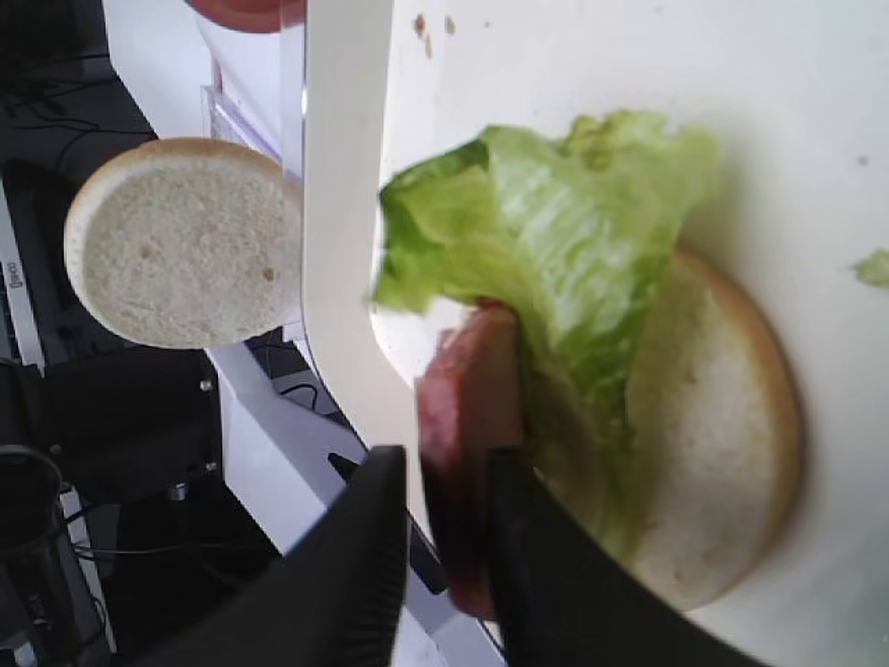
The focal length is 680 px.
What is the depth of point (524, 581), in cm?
7.7
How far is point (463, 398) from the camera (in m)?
0.109
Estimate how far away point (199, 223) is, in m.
0.256
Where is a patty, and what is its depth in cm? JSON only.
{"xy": [466, 403], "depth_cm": 11.0}
